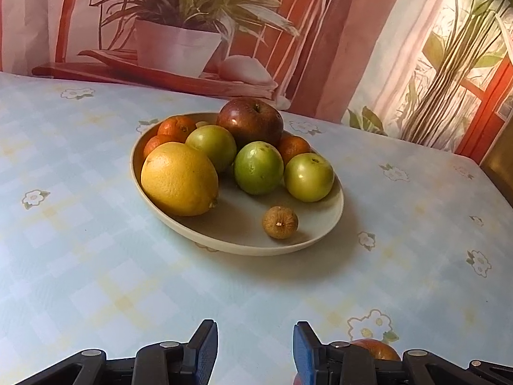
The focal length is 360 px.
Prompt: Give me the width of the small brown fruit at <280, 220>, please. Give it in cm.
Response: 2.7 centimeters

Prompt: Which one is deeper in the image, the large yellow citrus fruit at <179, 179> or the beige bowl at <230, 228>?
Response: the beige bowl

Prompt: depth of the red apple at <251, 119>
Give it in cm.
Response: 31.5 centimeters

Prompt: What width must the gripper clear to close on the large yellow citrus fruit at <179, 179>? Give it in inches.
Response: 2.3 inches

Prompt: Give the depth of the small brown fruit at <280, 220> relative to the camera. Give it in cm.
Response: 27.6 centimeters

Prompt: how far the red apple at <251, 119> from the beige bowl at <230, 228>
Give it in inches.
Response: 4.3 inches

